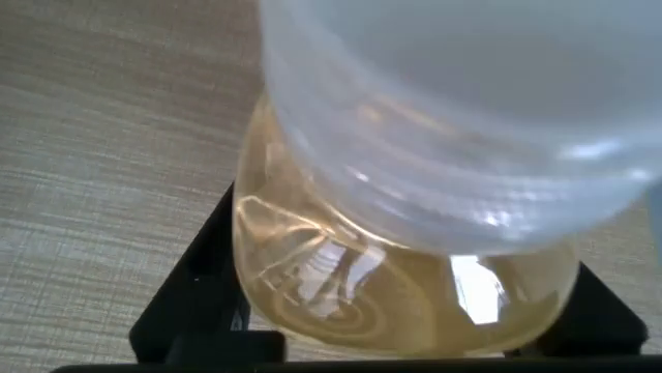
[INFO] pixel x=80, y=171 camera range: 0.17 m
[INFO] pixel x=172, y=22 camera range: 0.20 m
[INFO] pixel x=59, y=63 camera range: 0.18 m
[INFO] pixel x=49, y=121 camera range: 0.18 m
[INFO] pixel x=41, y=136 camera range: 0.17 m
